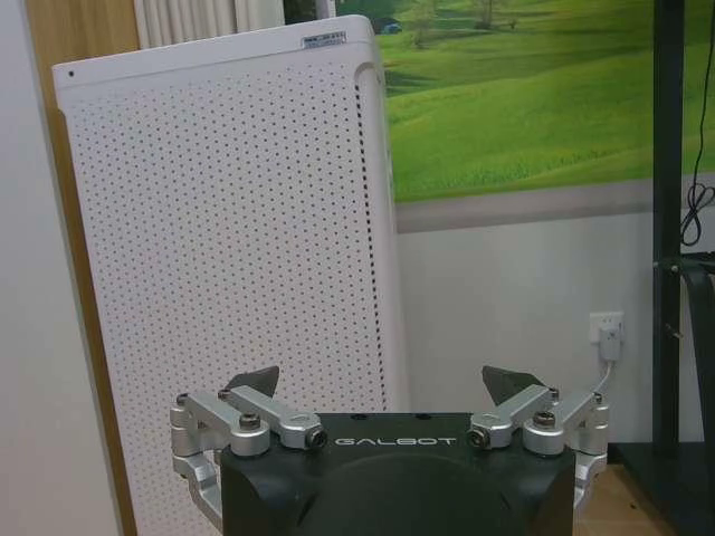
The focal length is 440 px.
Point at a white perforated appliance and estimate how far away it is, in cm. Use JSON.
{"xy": [231, 156], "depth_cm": 72.2}
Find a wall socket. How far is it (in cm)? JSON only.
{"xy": [607, 321], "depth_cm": 115.5}
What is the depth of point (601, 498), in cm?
108.1
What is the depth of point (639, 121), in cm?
107.5
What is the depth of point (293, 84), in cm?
68.9
